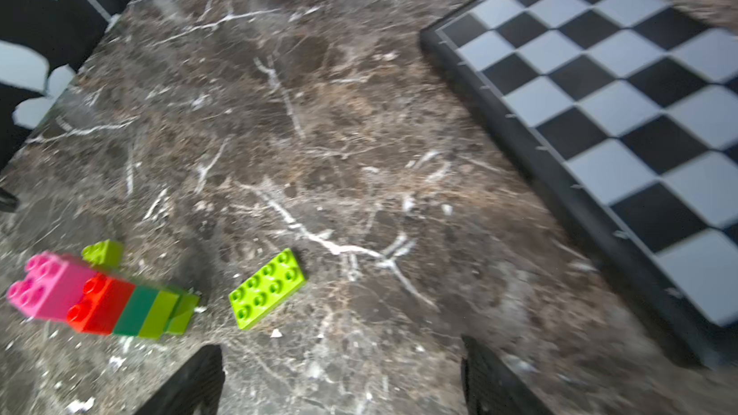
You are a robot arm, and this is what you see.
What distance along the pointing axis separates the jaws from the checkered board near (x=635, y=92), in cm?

I'd say 14.2 centimeters.

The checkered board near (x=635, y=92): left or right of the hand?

Right.

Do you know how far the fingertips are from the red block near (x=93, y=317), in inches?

Estimated at 7.2 inches.

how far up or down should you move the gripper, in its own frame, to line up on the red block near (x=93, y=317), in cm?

For the arm to point straight at the red block near (x=93, y=317), its up/down shift in the gripper's frame is 6.7 centimeters down.

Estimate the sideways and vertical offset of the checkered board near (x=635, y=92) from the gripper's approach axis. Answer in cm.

The gripper should go 19.3 centimeters right and 5.0 centimeters up.

